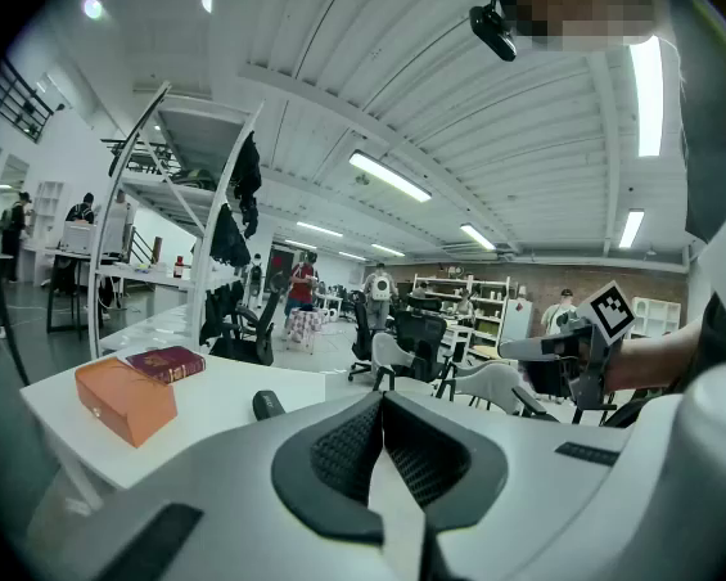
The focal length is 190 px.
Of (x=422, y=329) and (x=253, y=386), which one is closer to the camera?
(x=253, y=386)

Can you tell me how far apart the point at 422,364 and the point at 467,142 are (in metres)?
2.384

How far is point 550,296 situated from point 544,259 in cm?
87.8

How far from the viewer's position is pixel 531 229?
2.991 meters

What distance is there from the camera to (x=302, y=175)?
3076 mm

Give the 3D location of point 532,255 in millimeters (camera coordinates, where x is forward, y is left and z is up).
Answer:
(3620, -3993, 880)

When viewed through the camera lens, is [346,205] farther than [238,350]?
Yes

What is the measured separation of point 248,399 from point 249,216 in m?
1.756

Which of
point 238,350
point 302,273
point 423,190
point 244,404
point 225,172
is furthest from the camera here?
point 302,273

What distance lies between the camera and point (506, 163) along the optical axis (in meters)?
1.737

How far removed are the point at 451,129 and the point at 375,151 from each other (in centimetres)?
98.5

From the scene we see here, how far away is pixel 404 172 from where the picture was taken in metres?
2.515

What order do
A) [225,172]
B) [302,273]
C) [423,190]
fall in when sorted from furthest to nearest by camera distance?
[302,273] → [423,190] → [225,172]

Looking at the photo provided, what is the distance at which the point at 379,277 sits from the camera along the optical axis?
3316 mm

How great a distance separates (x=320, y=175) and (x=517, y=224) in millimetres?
3741

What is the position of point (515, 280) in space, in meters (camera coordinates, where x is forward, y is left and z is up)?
(3.908, -3.688, 0.263)

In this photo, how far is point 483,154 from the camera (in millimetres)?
1755

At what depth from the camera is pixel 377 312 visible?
136.51 inches

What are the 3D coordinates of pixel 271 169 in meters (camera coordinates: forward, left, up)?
(2.909, 1.589, 2.095)

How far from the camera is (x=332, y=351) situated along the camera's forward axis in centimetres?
322.2

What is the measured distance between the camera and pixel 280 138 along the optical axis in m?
2.107

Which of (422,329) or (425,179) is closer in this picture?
(422,329)

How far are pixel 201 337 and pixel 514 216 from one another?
14.134 ft
